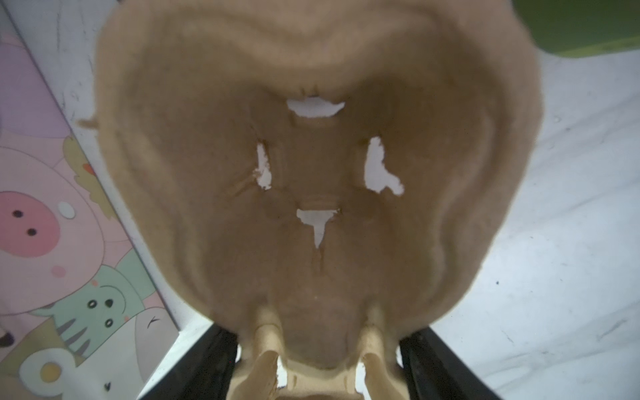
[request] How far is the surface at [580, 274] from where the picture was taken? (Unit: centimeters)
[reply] about 14.0 centimeters
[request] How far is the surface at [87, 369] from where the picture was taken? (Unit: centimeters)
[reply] about 10.5 centimeters
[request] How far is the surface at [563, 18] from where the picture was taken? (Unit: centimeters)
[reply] about 8.2 centimeters
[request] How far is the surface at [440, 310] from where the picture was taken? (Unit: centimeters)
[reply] about 6.6 centimeters
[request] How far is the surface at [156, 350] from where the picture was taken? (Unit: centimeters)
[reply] about 13.9 centimeters
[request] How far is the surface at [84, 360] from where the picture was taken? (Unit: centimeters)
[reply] about 10.4 centimeters
